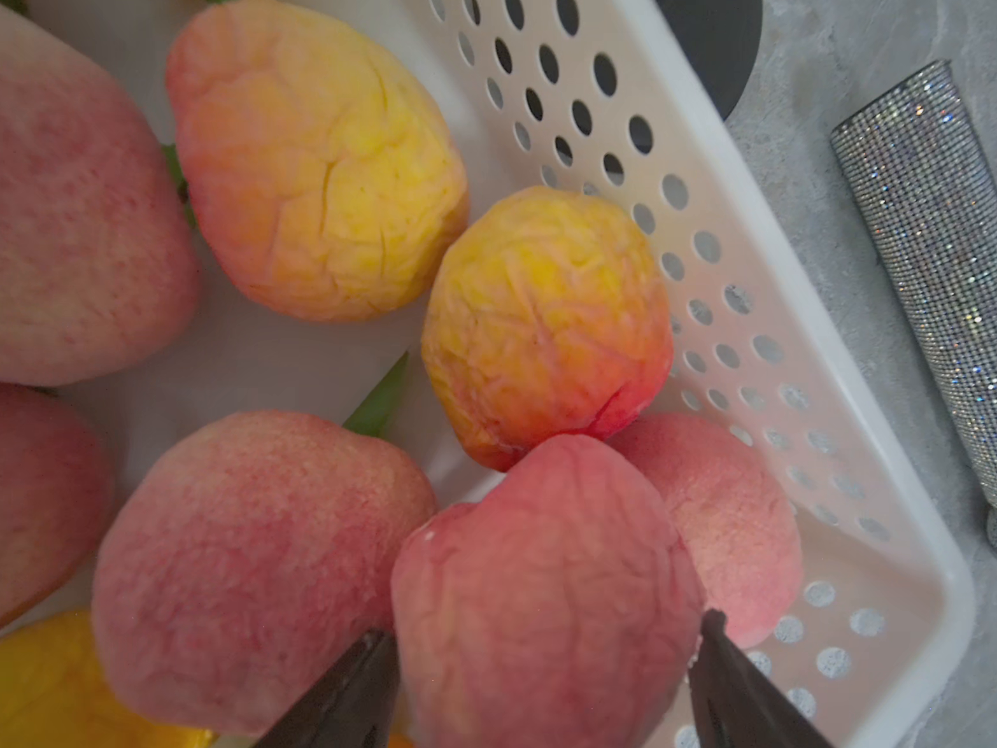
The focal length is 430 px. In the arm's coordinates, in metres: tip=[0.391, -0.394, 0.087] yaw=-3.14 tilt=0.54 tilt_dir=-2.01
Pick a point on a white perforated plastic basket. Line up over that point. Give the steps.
White perforated plastic basket: pixel (862, 654)
Where the gripper would land: (549, 638)
Gap right in the picture ≈ 0.090 m
Gap up in the picture ≈ -0.016 m
Picture right, in the arm's axes = (cos(yaw), sin(yaw)) = (cos(-3.14), sin(-3.14)) = (-1.000, -0.002)
Picture up, in the arm's axes = (-sin(yaw), cos(yaw)) = (0.002, -1.000)
Move = gap right × picture right + gap up × picture up = 0.090 × (-1.000, -0.002) + (-0.016) × (0.002, -1.000) = (-0.090, 0.016) m
Goal = tip + move = (0.391, -0.394) + (-0.090, 0.016) = (0.301, -0.378) m
Length of the move = √((-0.090)² + 0.016²) = 0.091 m
Lined up before the move (within 0.02 m)? 0.091 ≥ 0.02, so no
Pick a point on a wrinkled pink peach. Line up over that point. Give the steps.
Wrinkled pink peach: pixel (548, 592)
Where the gripper would land: (549, 638)
Gap right in the picture ≈ -0.006 m
Gap up in the picture ≈ 0.020 m
Picture right, in the arm's axes = (cos(yaw), sin(yaw)) = (cos(-3.14), sin(-3.14)) = (-1.000, -0.002)
Picture up, in the arm's axes = (-sin(yaw), cos(yaw)) = (0.002, -1.000)
Move = gap right × picture right + gap up × picture up = -0.006 × (-1.000, -0.002) + 0.020 × (0.002, -1.000) = (0.006, -0.020) m
Goal = tip + move = (0.391, -0.394) + (0.006, -0.020) = (0.397, -0.414) m
Length of the move = √(0.006² + (-0.020)²) = 0.021 m
Lined up before the move (within 0.02 m)? 0.021 ≥ 0.02, so no
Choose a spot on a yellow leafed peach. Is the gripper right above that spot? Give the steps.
Yellow leafed peach: pixel (323, 168)
Where the gripper would land: (549, 638)
Gap right in the picture ≈ -0.047 m
Gap up in the picture ≈ 0.095 m
Picture right, in the arm's axes = (cos(yaw), sin(yaw)) = (cos(-3.14), sin(-3.14)) = (-1.000, -0.002)
Picture up, in the arm's axes = (-sin(yaw), cos(yaw)) = (0.002, -1.000)
Move = gap right × picture right + gap up × picture up = -0.047 × (-1.000, -0.002) + 0.095 × (0.002, -1.000) = (0.047, -0.095) m
Goal = tip + move = (0.391, -0.394) + (0.047, -0.095) = (0.438, -0.489) m
Length of the move = √(0.047² + (-0.095)²) = 0.106 m
Lined up (within 0.02 m)? 0.106 ≥ 0.02, so no
